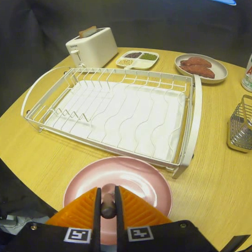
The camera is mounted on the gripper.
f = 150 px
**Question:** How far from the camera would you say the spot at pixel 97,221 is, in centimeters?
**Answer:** 8.1cm.

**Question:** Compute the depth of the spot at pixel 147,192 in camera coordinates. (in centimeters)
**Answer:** 24.5cm.

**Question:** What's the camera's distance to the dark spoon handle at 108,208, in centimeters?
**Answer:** 10.1cm.

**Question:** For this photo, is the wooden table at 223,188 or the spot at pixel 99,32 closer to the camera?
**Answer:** The wooden table at 223,188.

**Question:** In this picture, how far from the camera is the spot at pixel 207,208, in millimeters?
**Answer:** 200mm.

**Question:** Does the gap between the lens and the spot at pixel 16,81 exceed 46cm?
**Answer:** Yes.

